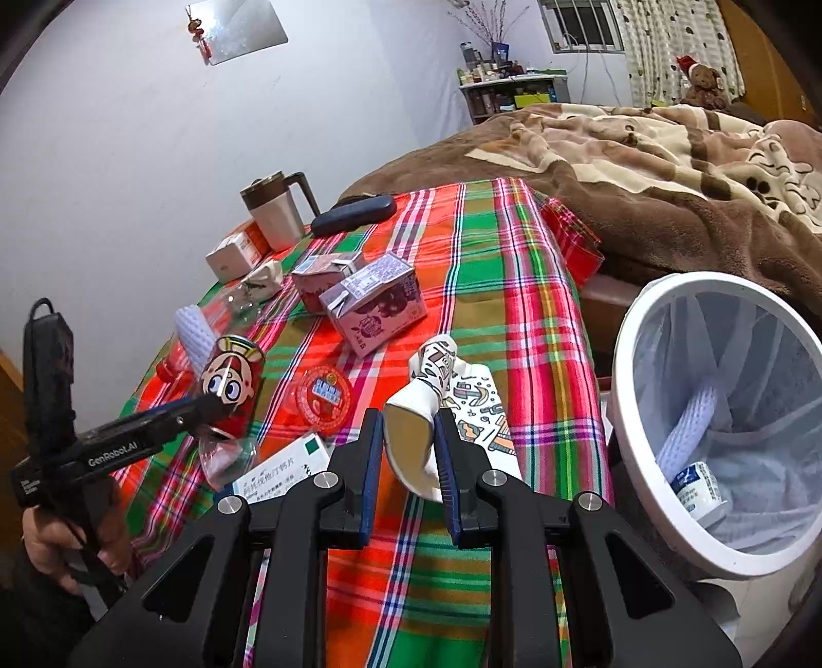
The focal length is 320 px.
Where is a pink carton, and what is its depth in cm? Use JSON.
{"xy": [375, 302], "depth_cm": 22.9}
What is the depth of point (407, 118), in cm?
148.1
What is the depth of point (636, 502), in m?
0.117
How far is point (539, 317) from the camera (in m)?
0.217
